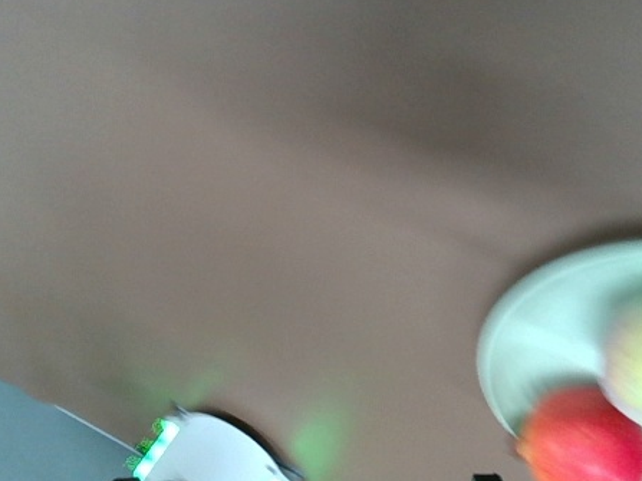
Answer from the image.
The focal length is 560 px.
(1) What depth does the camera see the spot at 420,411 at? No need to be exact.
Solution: 0.48 m.
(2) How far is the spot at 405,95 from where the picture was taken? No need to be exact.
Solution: 0.33 m.
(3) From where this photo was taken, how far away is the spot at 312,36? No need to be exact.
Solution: 0.34 m.
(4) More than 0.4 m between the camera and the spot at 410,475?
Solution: Yes.
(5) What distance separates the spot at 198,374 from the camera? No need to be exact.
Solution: 0.62 m.
